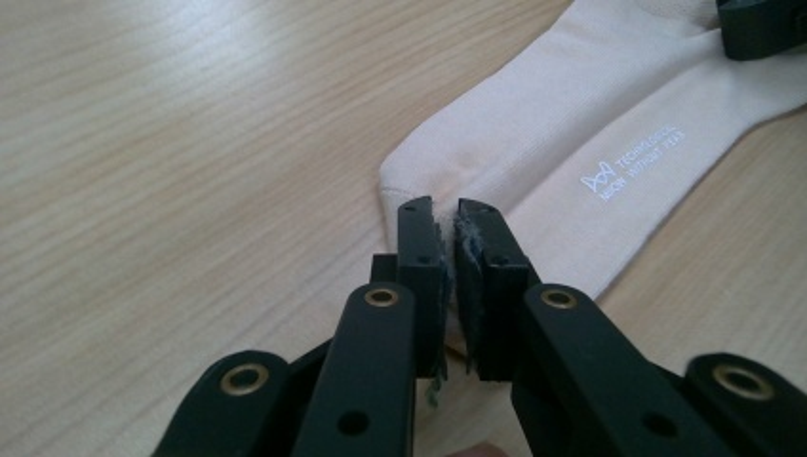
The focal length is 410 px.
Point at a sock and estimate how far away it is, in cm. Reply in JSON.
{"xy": [587, 136], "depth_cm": 12.5}
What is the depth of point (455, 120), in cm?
12.4
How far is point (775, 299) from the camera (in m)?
0.117
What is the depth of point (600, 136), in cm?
12.8
